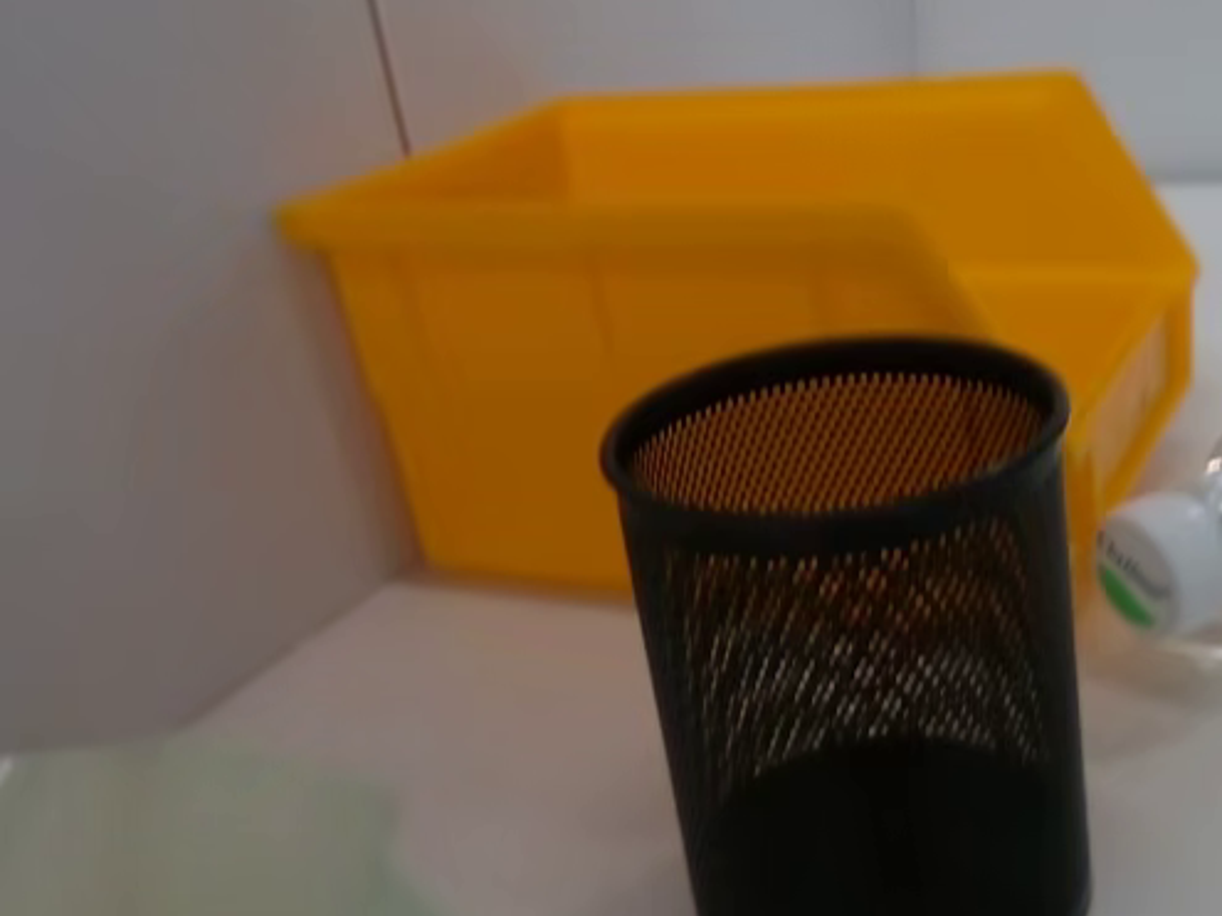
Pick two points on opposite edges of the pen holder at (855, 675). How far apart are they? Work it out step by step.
Physical size ~ 7.6 cm
Edges: (659, 718), (1073, 632)
Apparent size = sqrt((1073 - 659)**2 + (718 - 632)**2) = 423 px
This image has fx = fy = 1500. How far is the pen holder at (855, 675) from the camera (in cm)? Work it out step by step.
Depth = focal length * physical size / apparent size = 1500 * 7.6 / 423 = 27.0 cm
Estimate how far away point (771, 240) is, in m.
0.347
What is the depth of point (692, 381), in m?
0.293
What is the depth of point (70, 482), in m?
0.359
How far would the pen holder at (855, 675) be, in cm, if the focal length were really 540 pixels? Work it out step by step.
Depth = focal length * physical size / apparent size = 540 * 7.6 / 423 = 9.7 cm
